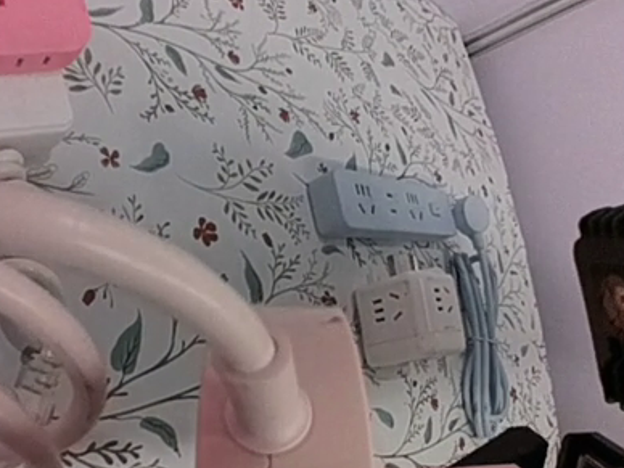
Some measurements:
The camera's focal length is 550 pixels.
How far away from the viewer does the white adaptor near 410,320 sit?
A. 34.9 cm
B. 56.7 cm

A

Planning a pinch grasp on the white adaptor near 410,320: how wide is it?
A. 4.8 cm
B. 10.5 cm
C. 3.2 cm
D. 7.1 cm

D

